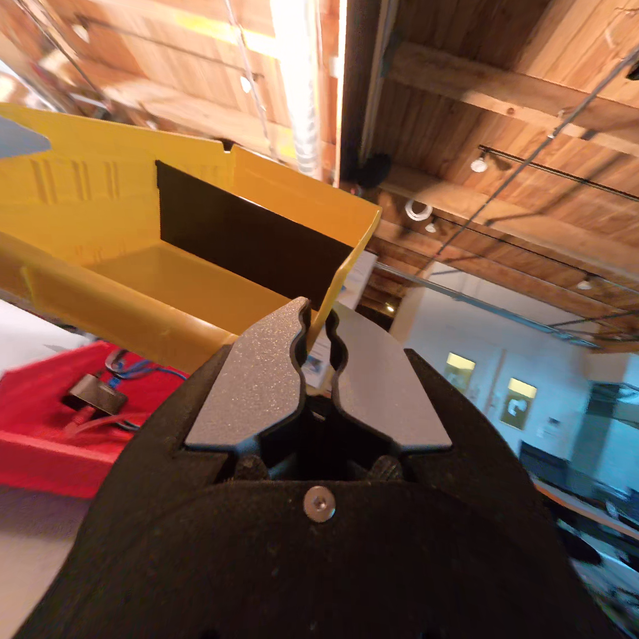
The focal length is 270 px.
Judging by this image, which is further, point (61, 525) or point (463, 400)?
point (61, 525)

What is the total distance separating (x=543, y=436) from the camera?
4.466 meters

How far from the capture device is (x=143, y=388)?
49.3cm

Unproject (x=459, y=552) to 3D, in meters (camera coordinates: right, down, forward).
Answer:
(0.023, 0.038, 0.044)

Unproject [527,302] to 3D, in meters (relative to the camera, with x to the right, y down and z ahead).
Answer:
(3.665, -0.309, 4.735)

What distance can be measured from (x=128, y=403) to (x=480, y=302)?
510.5cm

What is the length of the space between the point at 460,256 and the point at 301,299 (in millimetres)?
4883

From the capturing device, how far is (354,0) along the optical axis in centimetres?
122.5

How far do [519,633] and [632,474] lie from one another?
20.223ft

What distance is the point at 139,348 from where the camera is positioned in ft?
0.427

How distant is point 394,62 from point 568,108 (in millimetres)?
1296

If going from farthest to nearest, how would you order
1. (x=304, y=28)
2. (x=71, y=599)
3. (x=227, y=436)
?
1. (x=304, y=28)
2. (x=227, y=436)
3. (x=71, y=599)

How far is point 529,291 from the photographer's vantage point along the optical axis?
13.760 ft

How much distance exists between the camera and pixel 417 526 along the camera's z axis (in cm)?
4.7

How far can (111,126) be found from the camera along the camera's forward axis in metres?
0.195

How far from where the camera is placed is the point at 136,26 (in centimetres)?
293.0

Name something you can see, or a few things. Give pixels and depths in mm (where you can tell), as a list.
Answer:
- red cord [83,422]
- bin [121,193]: 216 mm
- red tray [52,460]: 251 mm
- white tabletop [27,553]: 210 mm
- small black switch [95,397]: 395 mm
- black divider [249,242]: 243 mm
